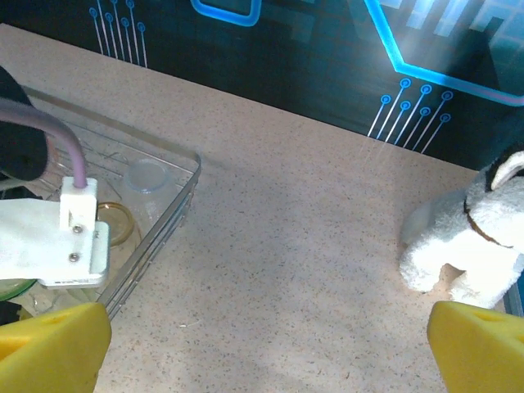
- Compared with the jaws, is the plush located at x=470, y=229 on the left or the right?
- Hmm, right.
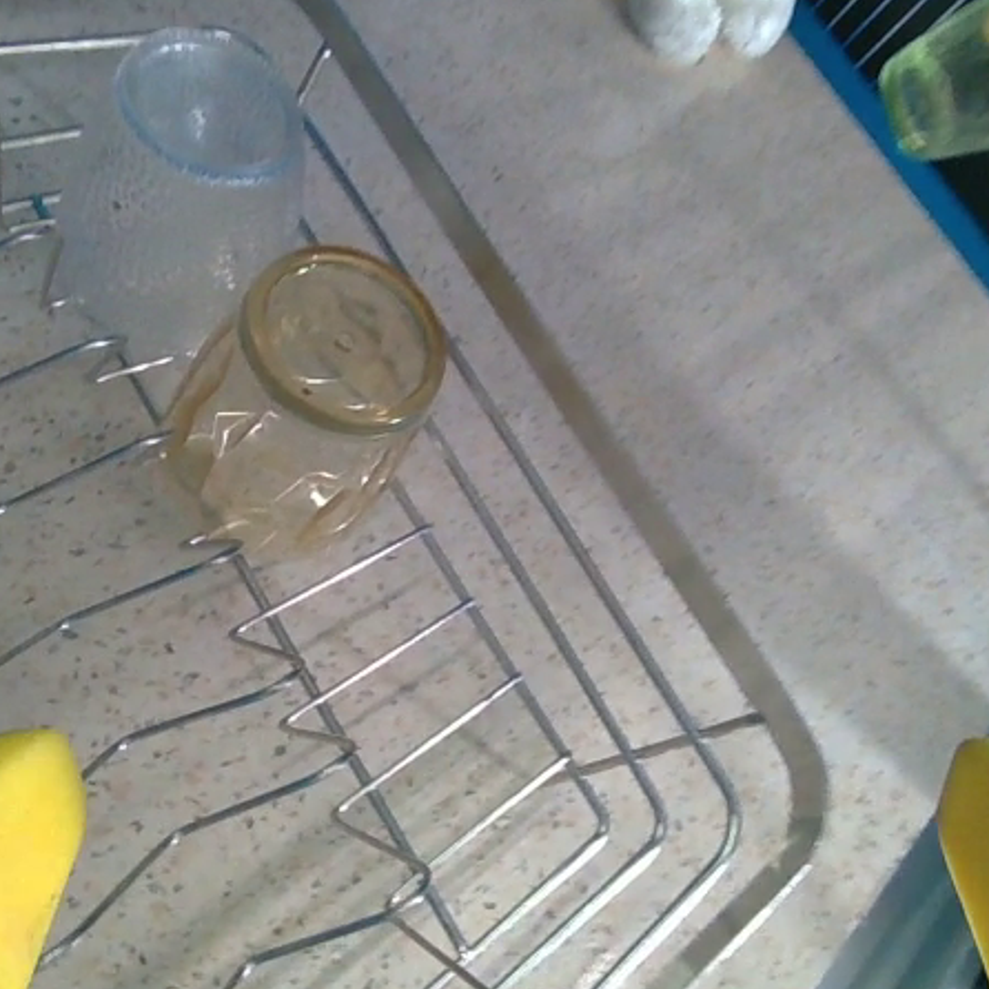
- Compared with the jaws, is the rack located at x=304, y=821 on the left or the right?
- Hmm, left.
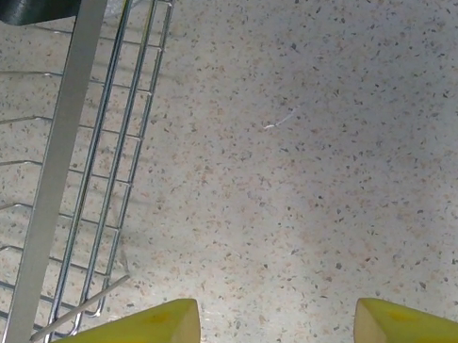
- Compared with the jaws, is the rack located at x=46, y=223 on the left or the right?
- Hmm, left.
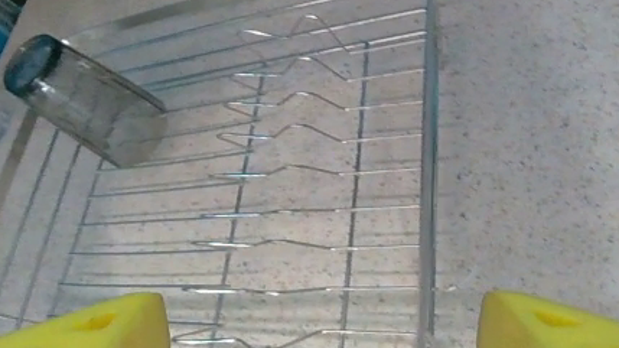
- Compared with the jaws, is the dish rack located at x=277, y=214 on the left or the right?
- Hmm, left.
